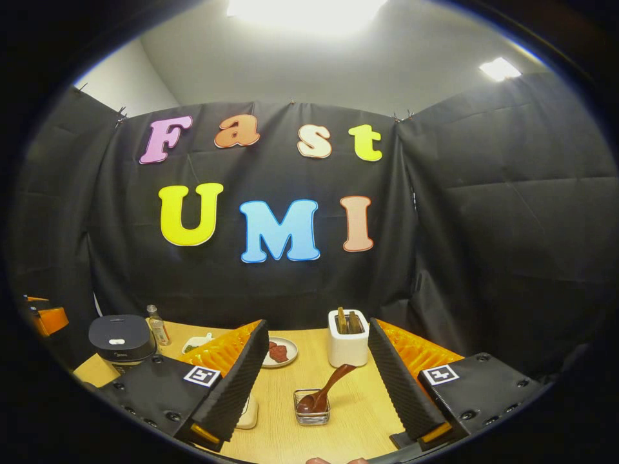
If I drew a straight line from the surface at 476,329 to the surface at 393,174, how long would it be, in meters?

approx. 1.060m

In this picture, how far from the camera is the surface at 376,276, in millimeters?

approx. 1052mm

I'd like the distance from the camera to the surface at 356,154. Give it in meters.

approx. 1.091m

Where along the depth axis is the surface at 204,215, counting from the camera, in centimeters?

approx. 87.0cm

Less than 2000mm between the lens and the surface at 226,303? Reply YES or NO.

YES

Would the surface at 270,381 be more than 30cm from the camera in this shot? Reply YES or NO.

YES

